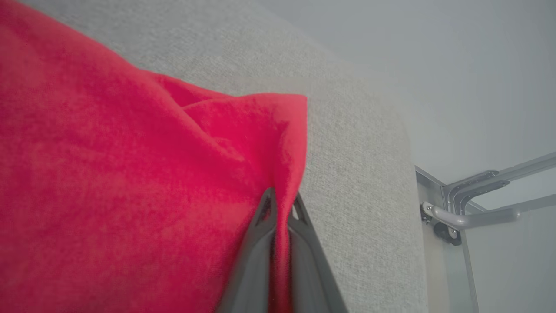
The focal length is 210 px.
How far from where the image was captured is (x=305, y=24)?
1.518ft

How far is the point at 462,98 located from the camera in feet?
1.605

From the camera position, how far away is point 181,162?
106mm

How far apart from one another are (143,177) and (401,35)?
53.7 cm

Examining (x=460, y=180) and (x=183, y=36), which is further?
(x=460, y=180)

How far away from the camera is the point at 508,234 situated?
55.5 centimetres

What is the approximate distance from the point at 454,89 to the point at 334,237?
55.5 cm

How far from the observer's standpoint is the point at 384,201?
0.176 m

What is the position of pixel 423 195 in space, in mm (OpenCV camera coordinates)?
(516, 77, 753)

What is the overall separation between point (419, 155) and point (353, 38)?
416 mm

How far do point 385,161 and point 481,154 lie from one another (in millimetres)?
623

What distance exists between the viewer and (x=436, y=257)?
2.355ft

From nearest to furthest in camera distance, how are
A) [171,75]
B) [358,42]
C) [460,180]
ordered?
[171,75]
[358,42]
[460,180]

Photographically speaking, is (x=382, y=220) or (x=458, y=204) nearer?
(x=382, y=220)

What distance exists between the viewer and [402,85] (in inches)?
20.07

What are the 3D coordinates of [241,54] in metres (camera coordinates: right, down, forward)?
(-0.029, -0.093, 0.165)

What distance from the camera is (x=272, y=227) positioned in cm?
7.8

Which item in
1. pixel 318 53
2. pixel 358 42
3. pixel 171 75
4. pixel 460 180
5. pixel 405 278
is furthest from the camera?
pixel 460 180

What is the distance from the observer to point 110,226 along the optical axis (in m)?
0.085

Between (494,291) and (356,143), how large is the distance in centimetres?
71.1

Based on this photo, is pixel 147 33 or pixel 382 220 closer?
pixel 147 33

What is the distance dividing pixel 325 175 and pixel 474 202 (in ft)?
2.843

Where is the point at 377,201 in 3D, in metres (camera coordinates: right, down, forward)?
(0.080, 0.022, 0.172)
